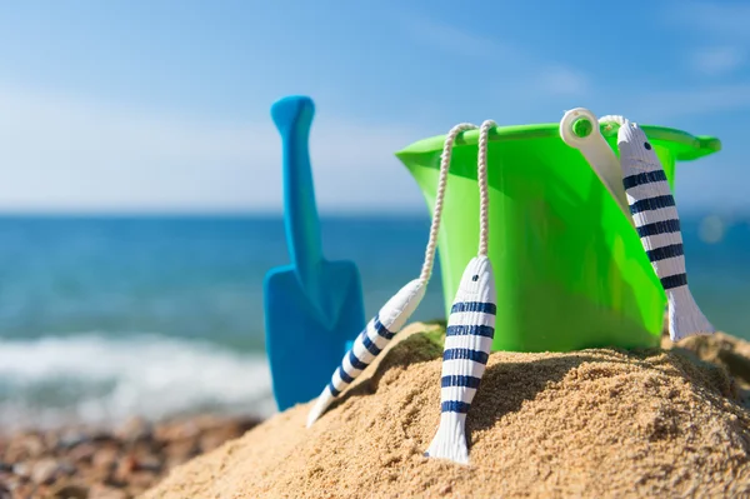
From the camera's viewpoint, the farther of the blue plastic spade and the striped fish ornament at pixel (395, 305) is the blue plastic spade.
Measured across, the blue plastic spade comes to 67 mm.
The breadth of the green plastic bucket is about 177 mm.
